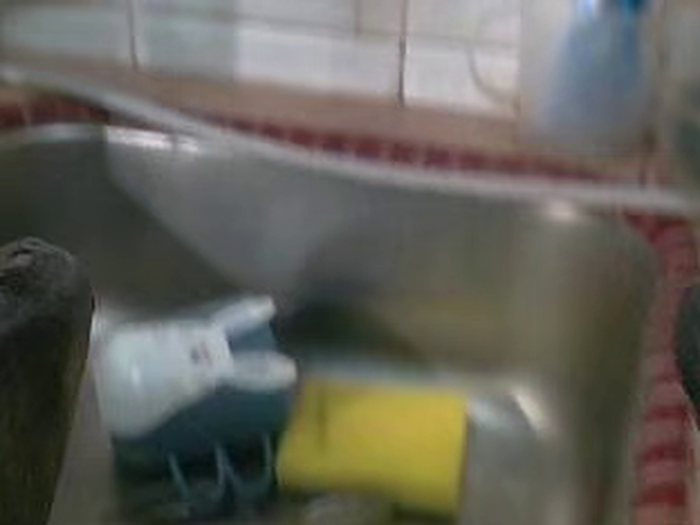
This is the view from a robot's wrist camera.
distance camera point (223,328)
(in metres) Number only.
0.481

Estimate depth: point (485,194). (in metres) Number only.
0.459

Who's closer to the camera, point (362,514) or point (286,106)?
point (362,514)

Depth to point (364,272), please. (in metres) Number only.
0.514

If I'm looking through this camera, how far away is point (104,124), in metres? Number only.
0.537

